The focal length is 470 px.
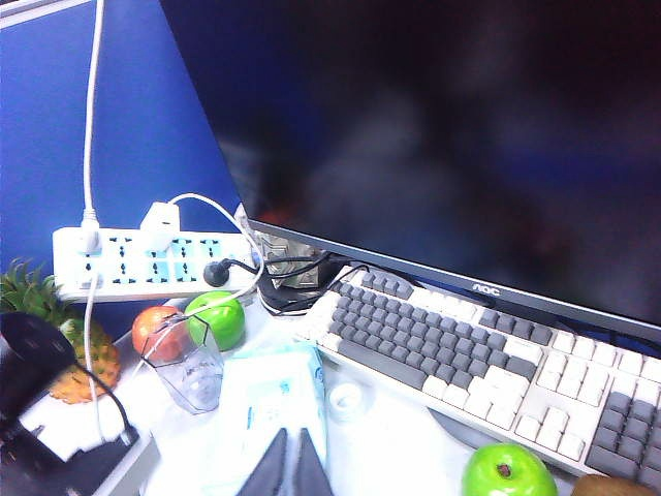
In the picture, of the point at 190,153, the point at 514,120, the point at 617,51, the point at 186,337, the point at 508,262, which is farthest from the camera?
the point at 190,153

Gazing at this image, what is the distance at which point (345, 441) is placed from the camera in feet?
1.689

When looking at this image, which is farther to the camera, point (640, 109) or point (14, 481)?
point (14, 481)

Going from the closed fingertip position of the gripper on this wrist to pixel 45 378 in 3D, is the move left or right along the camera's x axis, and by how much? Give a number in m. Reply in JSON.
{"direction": "left", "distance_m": 0.186}

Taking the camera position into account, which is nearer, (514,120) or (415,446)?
(514,120)

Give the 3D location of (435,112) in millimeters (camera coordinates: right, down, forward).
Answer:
(68, -92, 322)

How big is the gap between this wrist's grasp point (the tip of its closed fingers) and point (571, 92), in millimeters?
250

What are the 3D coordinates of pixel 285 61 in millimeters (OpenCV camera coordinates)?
(-40, -147, 375)

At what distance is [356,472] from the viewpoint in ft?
1.588

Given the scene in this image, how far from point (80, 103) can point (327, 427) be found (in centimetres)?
50.6

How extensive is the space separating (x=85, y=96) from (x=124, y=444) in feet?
1.561

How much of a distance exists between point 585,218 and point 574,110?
77 millimetres

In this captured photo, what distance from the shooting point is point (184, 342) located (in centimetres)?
59.6

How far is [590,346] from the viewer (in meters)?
0.479

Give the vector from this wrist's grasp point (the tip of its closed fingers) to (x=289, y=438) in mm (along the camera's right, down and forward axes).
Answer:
(-39, 161, 391)

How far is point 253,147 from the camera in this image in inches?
18.85

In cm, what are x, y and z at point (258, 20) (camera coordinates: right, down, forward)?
(-6.0, -17.4, 36.4)

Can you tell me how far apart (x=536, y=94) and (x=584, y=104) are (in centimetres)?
2.6

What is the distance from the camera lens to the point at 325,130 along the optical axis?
39.8 cm

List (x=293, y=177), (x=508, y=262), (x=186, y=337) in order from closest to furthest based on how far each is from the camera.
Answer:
1. (x=508, y=262)
2. (x=293, y=177)
3. (x=186, y=337)

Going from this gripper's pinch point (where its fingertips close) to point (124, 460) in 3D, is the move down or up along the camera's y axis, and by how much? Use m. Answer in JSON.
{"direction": "down", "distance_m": 0.097}

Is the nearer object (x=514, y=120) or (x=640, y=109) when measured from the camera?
(x=640, y=109)

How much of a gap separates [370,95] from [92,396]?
1.767ft

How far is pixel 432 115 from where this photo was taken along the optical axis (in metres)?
0.326

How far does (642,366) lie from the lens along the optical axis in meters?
0.454

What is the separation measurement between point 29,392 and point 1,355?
0.033 metres

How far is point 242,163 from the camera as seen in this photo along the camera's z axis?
51.0cm
